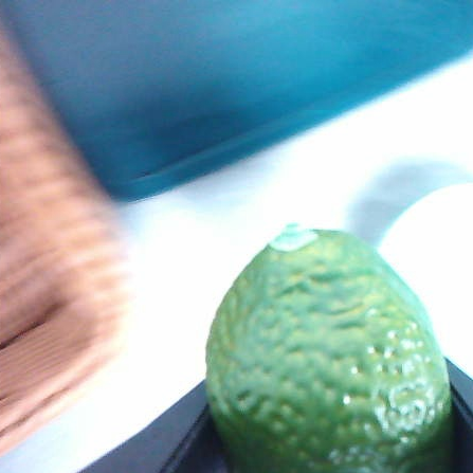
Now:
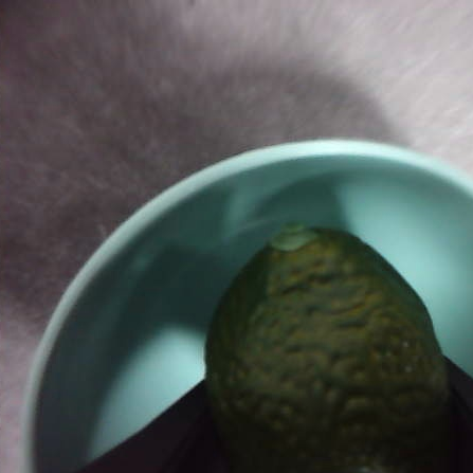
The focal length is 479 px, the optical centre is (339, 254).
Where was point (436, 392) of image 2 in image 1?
on the gripper
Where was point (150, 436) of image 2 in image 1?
on the gripper
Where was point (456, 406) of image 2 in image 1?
on the gripper
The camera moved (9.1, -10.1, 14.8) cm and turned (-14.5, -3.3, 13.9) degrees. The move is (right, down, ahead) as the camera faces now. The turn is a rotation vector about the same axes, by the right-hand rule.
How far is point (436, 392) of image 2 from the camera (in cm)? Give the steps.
Match in image 1: it moves with the camera, so can't triangulate
Estimated depth ≈ 8.4 cm
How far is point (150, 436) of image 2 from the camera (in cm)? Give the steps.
Match in image 1: it moves with the camera, so can't triangulate
Estimated depth ≈ 8.4 cm
